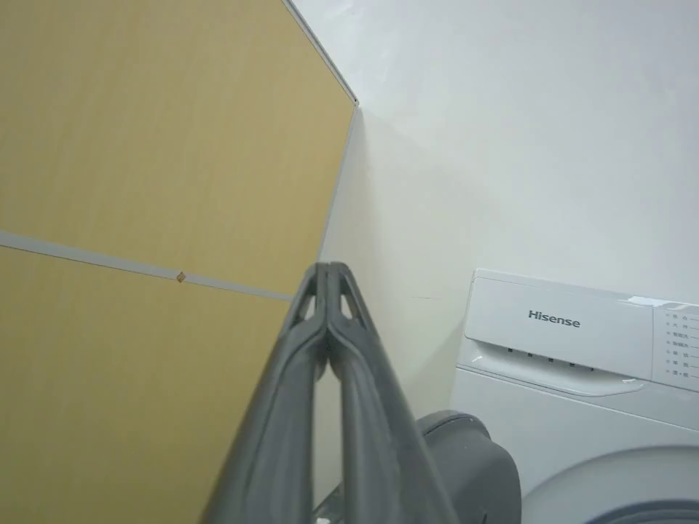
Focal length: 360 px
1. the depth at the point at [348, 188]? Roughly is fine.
I'd estimate 111 cm.
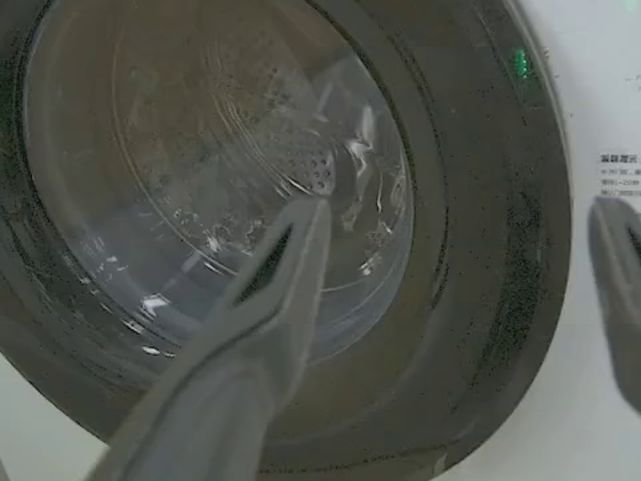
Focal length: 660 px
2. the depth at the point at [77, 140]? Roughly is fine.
I'd estimate 53 cm.
